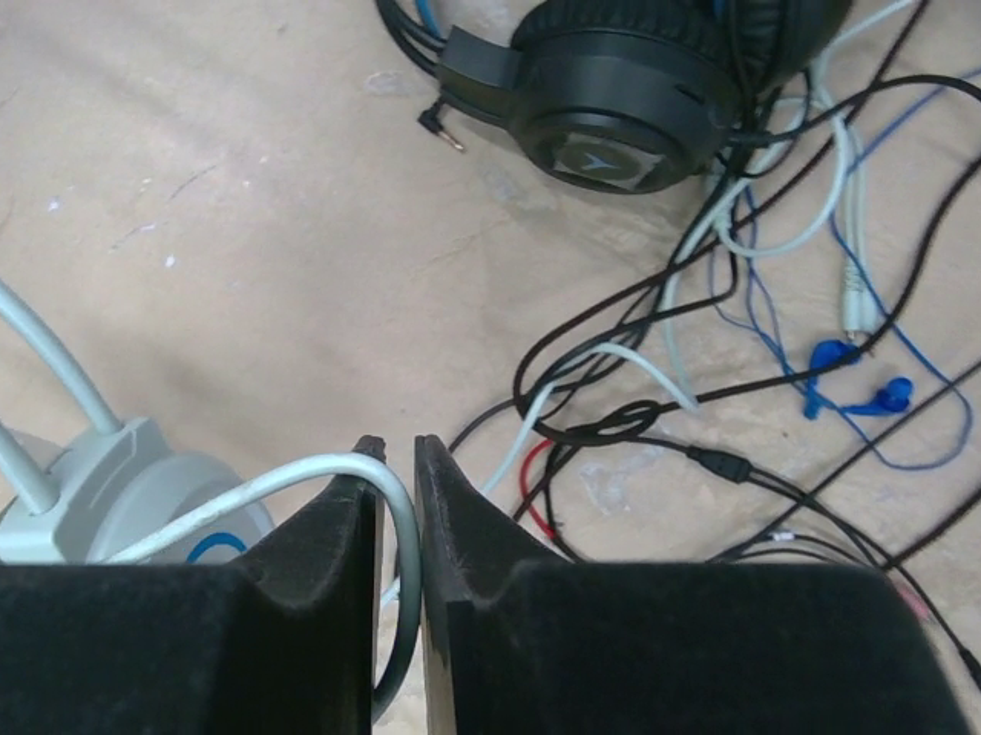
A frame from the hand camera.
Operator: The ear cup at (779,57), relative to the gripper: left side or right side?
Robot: Right.
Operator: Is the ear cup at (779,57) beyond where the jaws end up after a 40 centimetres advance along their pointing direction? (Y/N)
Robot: N.
